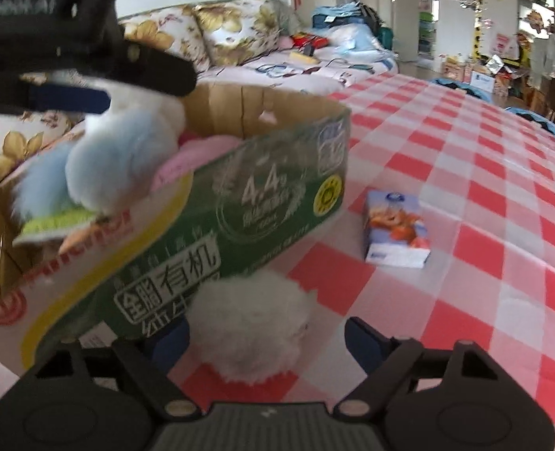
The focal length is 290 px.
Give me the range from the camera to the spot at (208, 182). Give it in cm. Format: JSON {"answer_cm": 14.9}
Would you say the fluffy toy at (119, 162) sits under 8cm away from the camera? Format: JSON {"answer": false}
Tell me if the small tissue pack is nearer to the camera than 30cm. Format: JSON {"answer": true}
